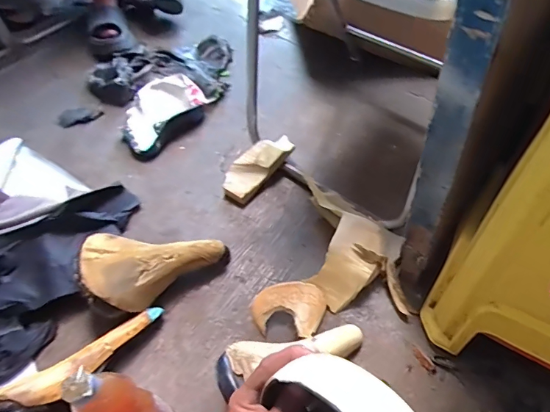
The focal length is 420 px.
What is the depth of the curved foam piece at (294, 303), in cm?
71.8
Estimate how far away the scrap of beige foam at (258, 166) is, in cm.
89.5
